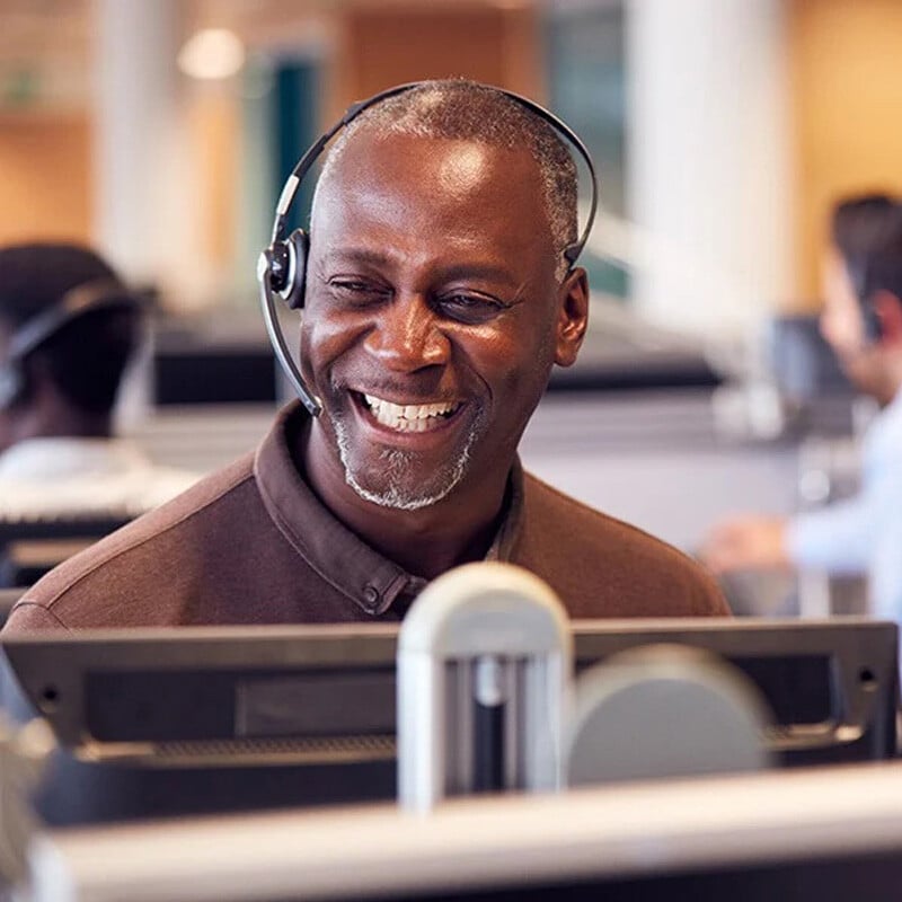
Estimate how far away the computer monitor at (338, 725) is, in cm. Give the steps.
Edges: (16, 703), (895, 636)
Physical size ≈ 38.7 cm
Size in pixels = √((895 − 16)² + (703 − 636)²) = 882 px
Focal length ≈ 3760 px
Depth = focal length × physical size ÷ size in pixels = 3760 × 38.7 ÷ 882 = 165.0 cm
